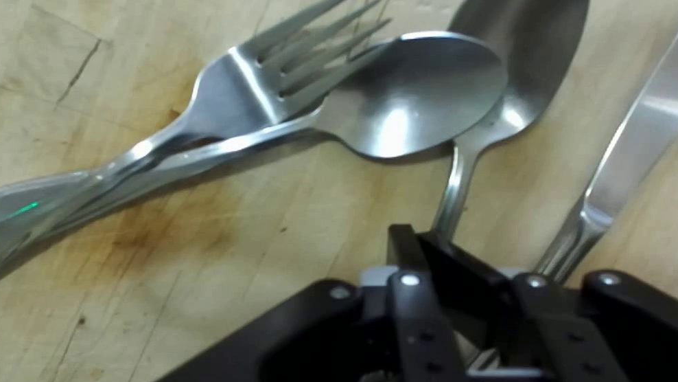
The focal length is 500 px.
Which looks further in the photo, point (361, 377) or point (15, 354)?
point (15, 354)

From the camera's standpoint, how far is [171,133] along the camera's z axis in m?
0.151

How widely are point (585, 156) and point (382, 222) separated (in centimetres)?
7.5

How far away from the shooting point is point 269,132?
158mm

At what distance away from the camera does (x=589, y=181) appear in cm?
18.3

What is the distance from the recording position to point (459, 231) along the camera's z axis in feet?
0.591

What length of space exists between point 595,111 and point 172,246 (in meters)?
0.152

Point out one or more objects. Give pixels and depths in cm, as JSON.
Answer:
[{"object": "fork", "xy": [224, 93], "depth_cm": 15.3}, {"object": "knife", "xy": [663, 100], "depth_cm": 17.9}, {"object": "spoon", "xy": [533, 32], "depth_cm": 16.8}]

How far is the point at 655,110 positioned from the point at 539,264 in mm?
66

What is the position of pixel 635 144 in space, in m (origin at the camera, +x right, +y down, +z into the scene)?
(0.104, -0.016, 0.181)

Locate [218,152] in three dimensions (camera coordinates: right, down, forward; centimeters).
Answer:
(-3.7, -1.2, 15.5)

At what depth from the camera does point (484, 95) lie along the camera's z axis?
0.545 ft

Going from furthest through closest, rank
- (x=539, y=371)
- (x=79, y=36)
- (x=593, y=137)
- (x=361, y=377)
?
(x=593, y=137) > (x=79, y=36) > (x=361, y=377) > (x=539, y=371)

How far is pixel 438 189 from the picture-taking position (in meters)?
0.176

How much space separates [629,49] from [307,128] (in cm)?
11.3

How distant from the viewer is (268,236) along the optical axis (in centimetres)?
17.1

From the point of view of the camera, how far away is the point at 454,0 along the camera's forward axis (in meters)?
0.164

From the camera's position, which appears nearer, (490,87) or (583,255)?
(490,87)
